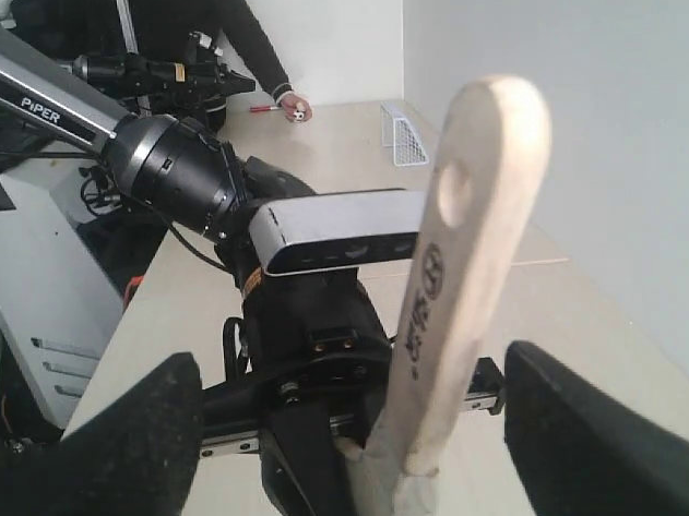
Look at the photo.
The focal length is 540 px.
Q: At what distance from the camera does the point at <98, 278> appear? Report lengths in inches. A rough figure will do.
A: approximately 54 in
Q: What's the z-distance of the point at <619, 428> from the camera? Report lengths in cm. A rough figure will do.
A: approximately 8 cm
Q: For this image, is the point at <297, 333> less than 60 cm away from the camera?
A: yes
